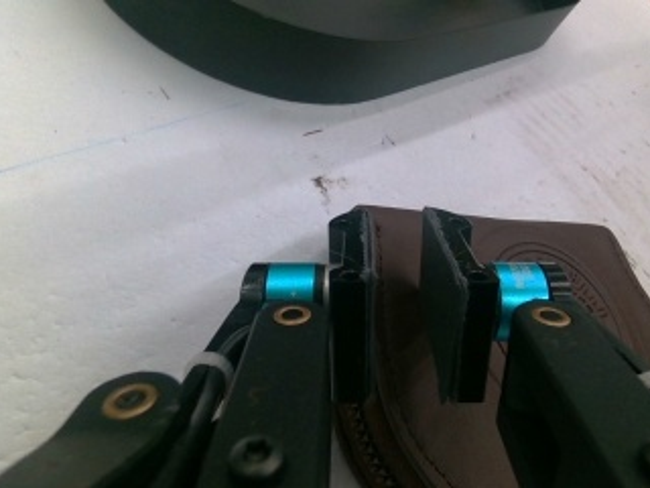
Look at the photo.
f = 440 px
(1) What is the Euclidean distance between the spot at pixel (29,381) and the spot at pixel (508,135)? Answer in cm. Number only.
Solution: 20.1
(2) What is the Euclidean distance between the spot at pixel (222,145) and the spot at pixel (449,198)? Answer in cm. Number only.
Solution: 8.6
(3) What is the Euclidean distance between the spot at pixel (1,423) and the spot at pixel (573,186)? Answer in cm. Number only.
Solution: 22.2
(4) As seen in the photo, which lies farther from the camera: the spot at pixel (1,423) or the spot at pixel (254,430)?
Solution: spot at pixel (1,423)
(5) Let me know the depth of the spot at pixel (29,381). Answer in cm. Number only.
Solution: 9.6
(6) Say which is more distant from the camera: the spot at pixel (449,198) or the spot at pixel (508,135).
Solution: spot at pixel (508,135)
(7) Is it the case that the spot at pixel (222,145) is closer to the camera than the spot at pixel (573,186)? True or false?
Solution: true
